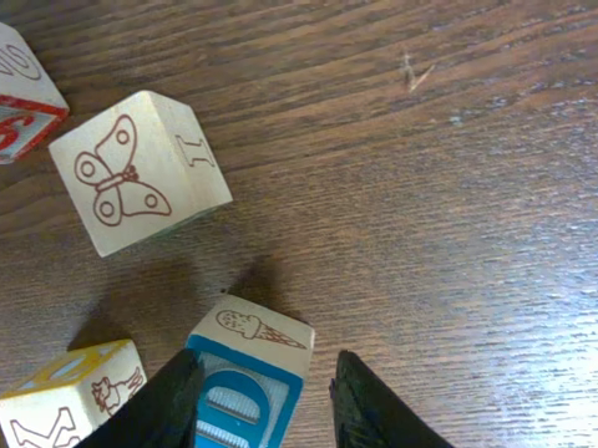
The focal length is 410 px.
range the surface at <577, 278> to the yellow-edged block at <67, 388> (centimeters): 14
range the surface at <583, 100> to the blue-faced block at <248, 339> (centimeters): 11
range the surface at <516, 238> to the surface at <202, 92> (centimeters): 10
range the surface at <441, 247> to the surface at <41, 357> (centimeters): 14
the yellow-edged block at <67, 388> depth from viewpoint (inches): 4
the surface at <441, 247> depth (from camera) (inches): 5
